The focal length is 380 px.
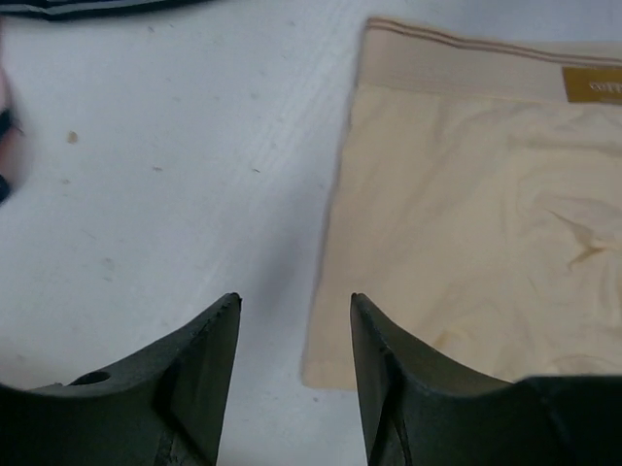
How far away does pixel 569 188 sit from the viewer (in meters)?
0.223

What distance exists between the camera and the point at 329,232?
0.710 feet

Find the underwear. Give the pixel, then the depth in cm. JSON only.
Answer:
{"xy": [476, 223], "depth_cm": 22.1}

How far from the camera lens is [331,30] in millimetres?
204

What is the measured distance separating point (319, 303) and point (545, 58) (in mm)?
191

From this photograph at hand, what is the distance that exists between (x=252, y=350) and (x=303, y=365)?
3.2 cm

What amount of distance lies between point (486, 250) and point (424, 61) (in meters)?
0.114

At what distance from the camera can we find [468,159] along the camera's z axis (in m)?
0.217

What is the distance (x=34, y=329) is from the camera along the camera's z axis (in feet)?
0.693

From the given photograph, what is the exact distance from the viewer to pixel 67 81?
0.198 m

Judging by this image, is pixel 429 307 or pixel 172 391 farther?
pixel 429 307

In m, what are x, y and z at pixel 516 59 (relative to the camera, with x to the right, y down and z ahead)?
(0.113, -0.100, 0.212)

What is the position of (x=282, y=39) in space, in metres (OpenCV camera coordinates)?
(-0.019, -0.106, 0.203)

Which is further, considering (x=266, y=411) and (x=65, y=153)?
(x=266, y=411)

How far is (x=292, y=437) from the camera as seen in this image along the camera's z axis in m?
0.228

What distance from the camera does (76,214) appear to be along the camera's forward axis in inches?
8.11

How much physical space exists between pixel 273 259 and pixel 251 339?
49mm
